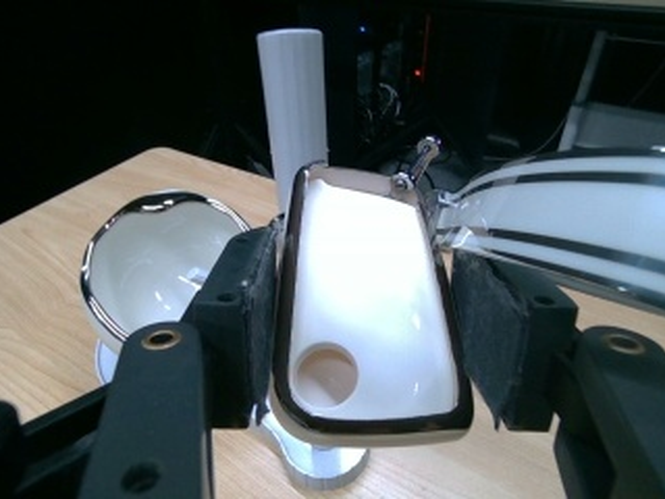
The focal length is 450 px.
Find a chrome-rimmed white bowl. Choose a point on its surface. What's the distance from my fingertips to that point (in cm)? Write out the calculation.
Where the fingertips would meet: pixel (363, 275), depth ≈ 11.2 cm
Chrome-rimmed white bowl: pixel (152, 254), depth ≈ 35.8 cm
Ahead = object depth - fingertip depth = 35.8 - 11.2 = 24.6 cm
Right of the fingertips ≈ -14.7 cm
Down from the fingertips ≈ -0.2 cm
Distance = √(ahead² + right² + down²) = √(24.6² + (-14.7)² + (-0.2)²) = 28.7 cm
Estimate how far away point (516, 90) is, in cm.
184.1
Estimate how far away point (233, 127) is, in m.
1.519
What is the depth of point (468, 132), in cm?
164.6
